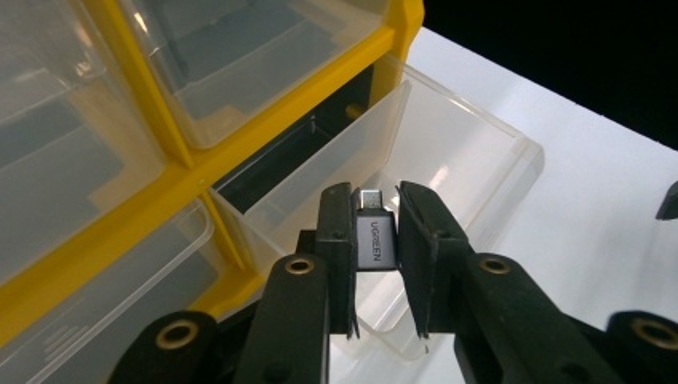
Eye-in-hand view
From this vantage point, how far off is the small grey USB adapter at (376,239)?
90 mm
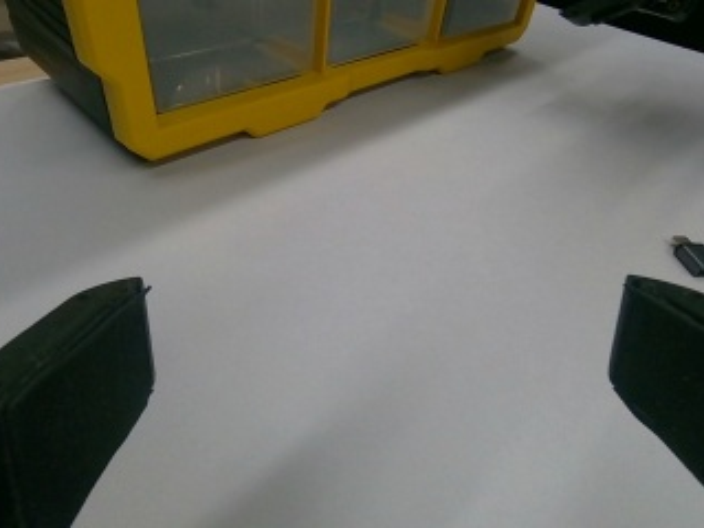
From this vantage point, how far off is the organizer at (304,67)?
300 mm
